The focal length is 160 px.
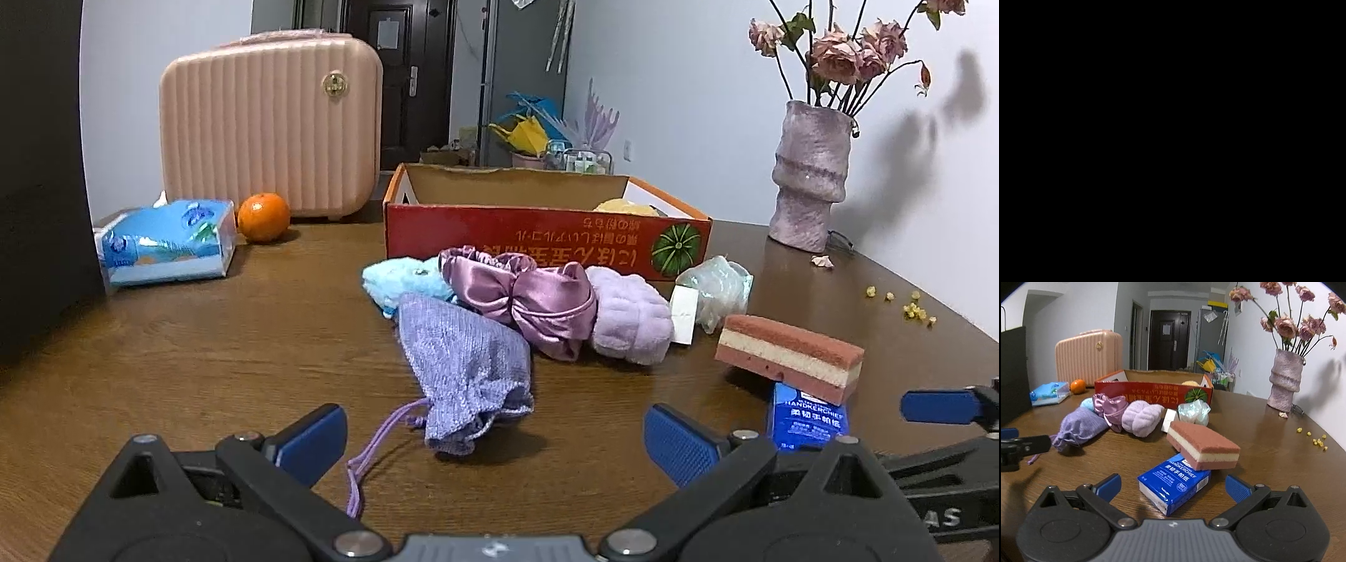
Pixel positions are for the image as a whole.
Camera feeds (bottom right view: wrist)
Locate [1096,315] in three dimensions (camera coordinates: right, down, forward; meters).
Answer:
(-1.377, -2.175, 1.981)

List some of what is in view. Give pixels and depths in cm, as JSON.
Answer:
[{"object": "pink-and-cream sponge", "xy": [1203, 448], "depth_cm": 17.6}, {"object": "blue handkerchief pack", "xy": [1173, 481], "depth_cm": 17.1}]

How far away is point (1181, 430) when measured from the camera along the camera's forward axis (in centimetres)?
22.1

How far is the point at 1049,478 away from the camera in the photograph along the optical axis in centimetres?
17.9

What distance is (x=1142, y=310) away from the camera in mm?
3049

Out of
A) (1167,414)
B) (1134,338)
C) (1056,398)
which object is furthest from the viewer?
(1134,338)

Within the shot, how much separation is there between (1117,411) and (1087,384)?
16.58 inches

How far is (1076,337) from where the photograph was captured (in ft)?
1.525

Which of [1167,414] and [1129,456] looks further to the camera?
[1167,414]

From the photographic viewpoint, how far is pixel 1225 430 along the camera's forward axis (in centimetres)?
33.9

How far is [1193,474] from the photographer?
182mm

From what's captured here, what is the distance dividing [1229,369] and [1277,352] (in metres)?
1.956

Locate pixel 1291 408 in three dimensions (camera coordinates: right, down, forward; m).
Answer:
(0.517, -0.129, 0.562)

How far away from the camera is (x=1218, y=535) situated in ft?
0.158

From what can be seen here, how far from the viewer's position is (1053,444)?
214 mm

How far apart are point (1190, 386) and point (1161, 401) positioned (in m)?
0.086

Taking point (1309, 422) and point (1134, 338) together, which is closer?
point (1309, 422)

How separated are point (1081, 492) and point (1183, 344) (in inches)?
190.86
